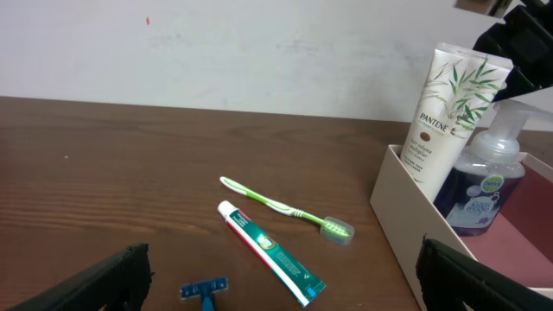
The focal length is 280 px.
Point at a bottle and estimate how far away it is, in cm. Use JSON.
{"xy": [486, 174], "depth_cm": 29.6}
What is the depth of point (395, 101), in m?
0.62
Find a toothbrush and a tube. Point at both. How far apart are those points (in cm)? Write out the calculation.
Toothbrush: pixel (340, 232), depth: about 31.6 cm
Tube: pixel (467, 72), depth: about 24.7 cm
Gap in the image plane: about 18.8 cm
Depth gap = 31.6 - 24.7 = 6.9 cm
Straight-line distance = sqrt(gap in the image plane^2 + depth gap^2) = sqrt(18.8^2 + 6.9^2) = 20.0 cm
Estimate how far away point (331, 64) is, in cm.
56.5
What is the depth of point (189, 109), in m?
0.60
